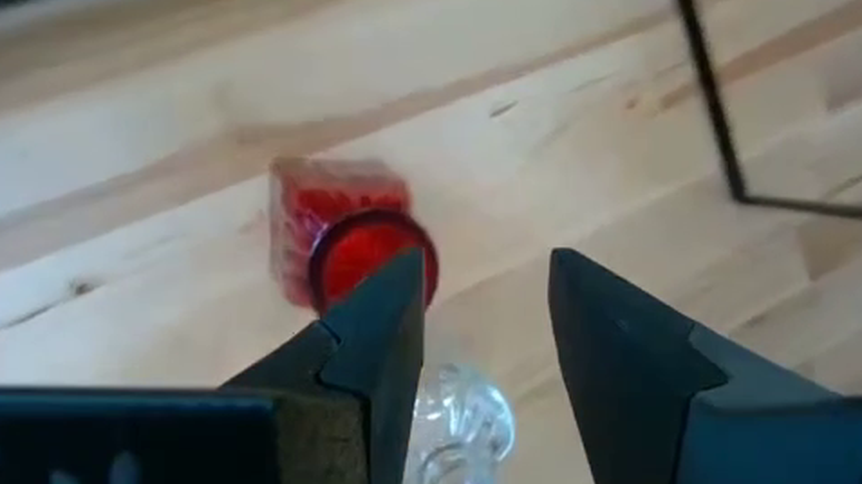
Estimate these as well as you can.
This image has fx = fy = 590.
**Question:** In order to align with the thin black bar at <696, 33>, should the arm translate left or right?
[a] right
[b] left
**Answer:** [a] right

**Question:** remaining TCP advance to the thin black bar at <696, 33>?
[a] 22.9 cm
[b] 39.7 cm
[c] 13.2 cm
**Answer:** [a] 22.9 cm

